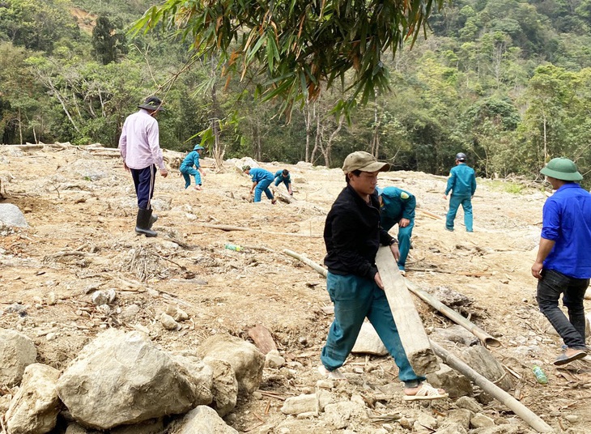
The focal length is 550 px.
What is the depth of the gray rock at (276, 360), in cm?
401.2
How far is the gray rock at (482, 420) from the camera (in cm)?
327.5
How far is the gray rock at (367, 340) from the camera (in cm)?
444.1
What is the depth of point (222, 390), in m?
3.062
